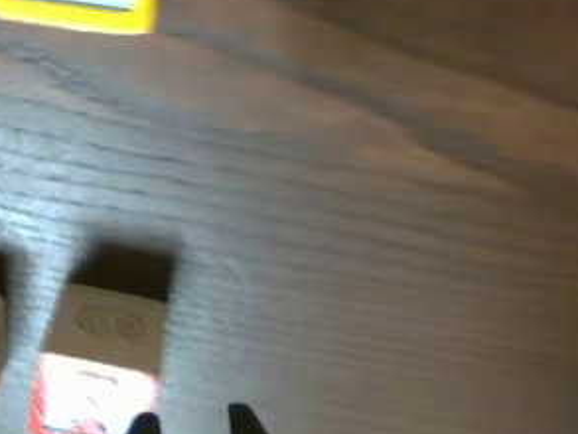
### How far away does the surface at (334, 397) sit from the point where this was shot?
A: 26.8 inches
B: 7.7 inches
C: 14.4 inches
B

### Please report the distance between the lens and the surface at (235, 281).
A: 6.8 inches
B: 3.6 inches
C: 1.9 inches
A

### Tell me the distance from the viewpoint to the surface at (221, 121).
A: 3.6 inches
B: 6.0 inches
B

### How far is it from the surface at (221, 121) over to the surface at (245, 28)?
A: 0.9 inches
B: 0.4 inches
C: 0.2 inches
A

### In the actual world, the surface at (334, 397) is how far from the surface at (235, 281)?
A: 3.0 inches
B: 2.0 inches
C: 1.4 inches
B

